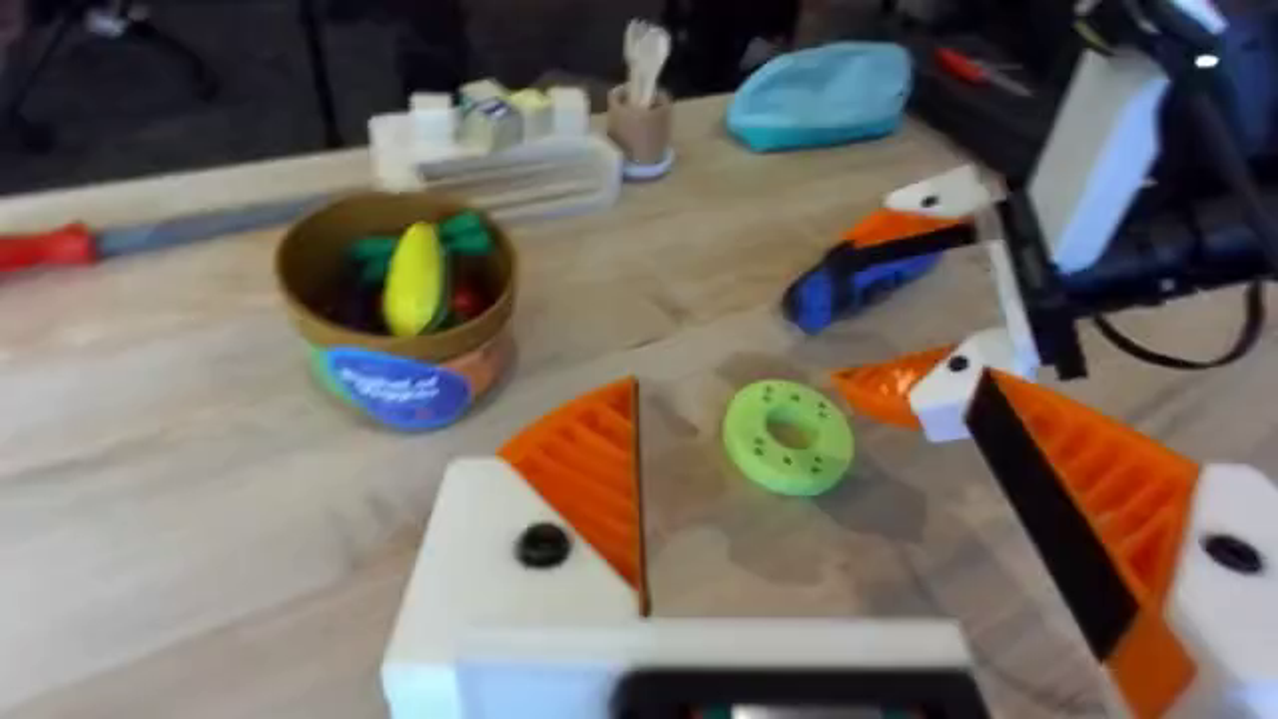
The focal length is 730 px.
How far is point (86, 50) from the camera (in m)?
2.326
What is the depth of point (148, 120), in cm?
213.0
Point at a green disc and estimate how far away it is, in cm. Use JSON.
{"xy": [787, 432], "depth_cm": 51.0}
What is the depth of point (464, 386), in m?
0.438
